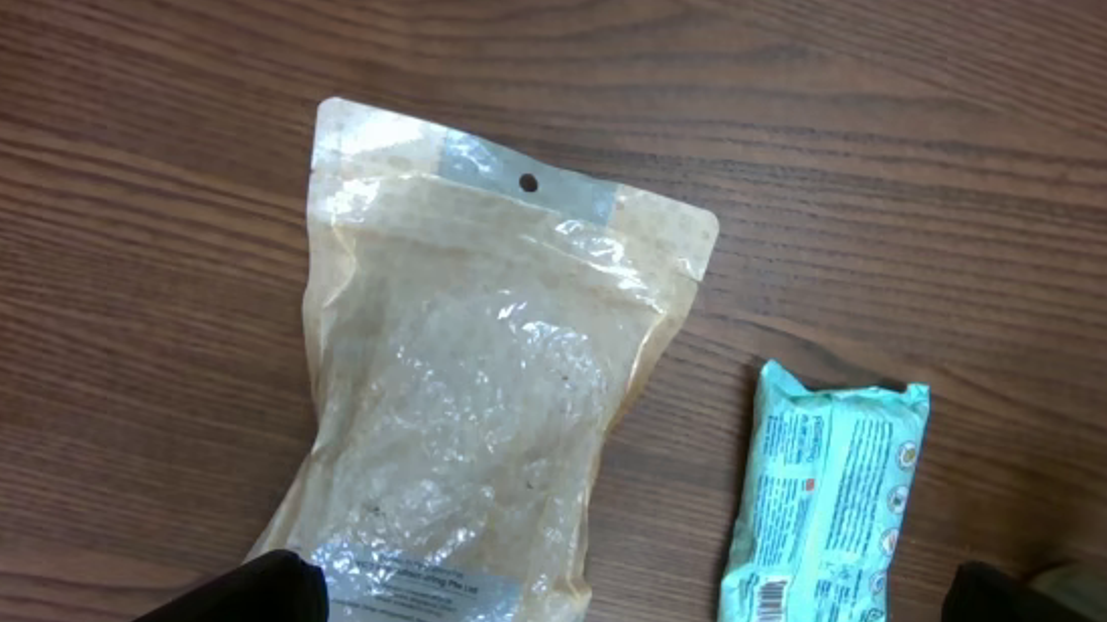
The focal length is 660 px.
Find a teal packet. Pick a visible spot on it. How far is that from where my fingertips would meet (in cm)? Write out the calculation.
Where the fingertips would meet: at (619, 591), depth ≈ 9.5 cm
Teal packet: at (837, 437), depth ≈ 27.5 cm
Forward = object depth - fingertip depth = 27.5 - 9.5 = 18.0 cm
Right of the fingertips ≈ 9.0 cm
Down from the fingertips ≈ -0.1 cm
Distance = √(forward² + right² + down²) = √(18.0² + 9.0² + (-0.1)²) = 20.1 cm
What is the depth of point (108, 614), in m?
0.270
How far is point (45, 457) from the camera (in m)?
0.262
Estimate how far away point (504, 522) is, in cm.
25.3
